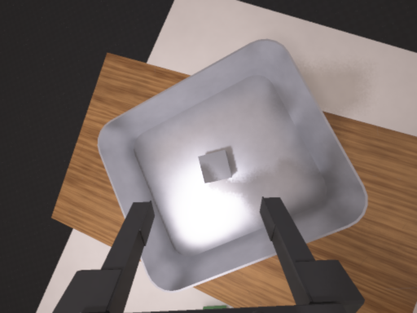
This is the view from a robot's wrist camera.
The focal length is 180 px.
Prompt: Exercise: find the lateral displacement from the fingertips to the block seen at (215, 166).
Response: 0.014m to the right

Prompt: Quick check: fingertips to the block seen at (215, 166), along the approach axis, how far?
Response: about 0.113m

